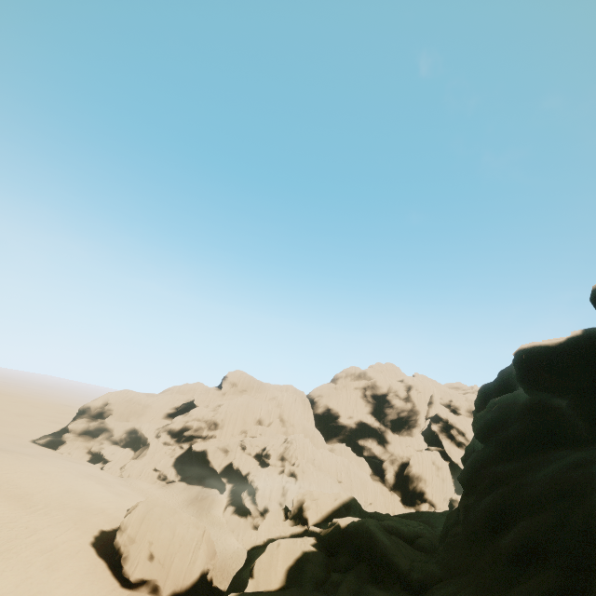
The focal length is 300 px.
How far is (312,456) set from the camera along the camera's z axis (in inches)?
2343

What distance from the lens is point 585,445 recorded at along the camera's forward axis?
348 inches

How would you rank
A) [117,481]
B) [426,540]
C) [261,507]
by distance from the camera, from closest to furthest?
[426,540]
[261,507]
[117,481]

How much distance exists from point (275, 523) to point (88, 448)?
66506 millimetres

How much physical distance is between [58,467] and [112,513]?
15265mm

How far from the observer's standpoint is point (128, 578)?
78.6 feet

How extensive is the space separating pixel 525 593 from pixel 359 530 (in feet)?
20.7

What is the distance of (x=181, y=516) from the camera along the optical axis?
30.5m

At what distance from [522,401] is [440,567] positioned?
6614 millimetres

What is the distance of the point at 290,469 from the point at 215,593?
23.2 meters

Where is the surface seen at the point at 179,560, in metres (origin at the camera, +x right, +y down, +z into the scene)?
(-10.09, 22.27, 25.31)

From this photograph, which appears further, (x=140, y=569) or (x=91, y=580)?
(x=140, y=569)

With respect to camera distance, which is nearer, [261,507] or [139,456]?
[261,507]

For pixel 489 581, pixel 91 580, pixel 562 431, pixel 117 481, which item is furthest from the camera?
pixel 117 481

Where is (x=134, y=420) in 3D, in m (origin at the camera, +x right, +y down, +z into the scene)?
(-40.31, 30.20, 73.50)

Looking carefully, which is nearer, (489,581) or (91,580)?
(489,581)

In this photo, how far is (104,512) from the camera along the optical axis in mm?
33188

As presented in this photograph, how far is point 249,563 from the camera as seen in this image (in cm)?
1834

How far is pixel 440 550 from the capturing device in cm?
1046

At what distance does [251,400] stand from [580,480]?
72.5 meters

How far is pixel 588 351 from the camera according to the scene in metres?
9.22

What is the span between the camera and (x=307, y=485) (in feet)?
150

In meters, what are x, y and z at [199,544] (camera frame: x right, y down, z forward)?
(-9.28, 23.27, 28.16)
